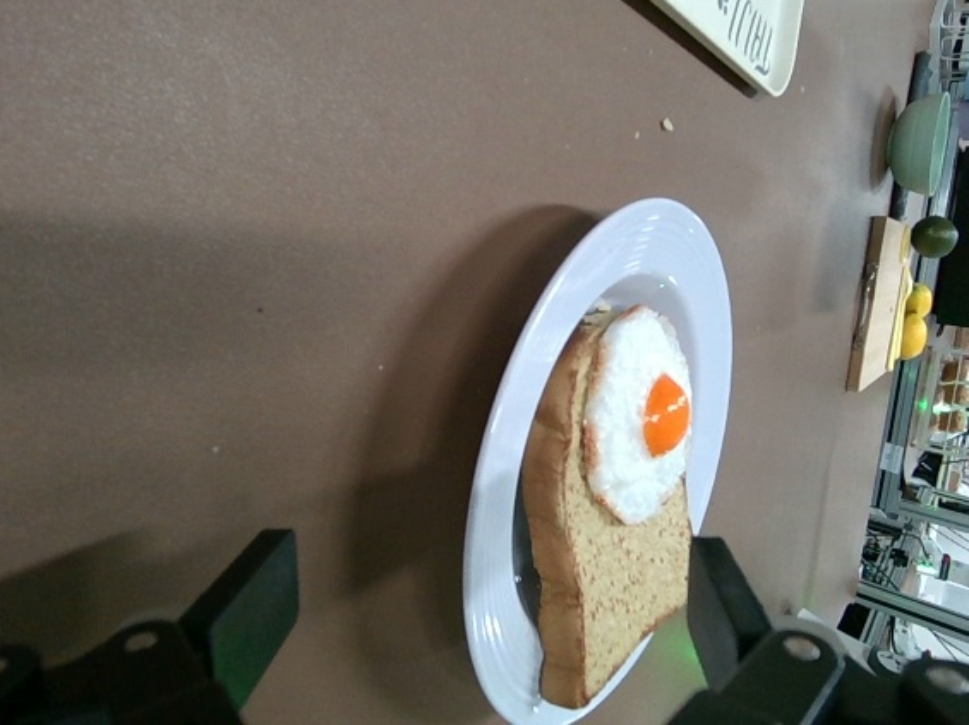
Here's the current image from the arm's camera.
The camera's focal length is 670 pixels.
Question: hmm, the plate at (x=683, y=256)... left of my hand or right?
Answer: right

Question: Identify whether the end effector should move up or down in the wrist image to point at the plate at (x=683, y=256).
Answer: up

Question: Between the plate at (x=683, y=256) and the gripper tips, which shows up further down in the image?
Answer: the gripper tips

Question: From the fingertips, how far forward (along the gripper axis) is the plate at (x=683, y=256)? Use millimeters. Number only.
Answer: 139

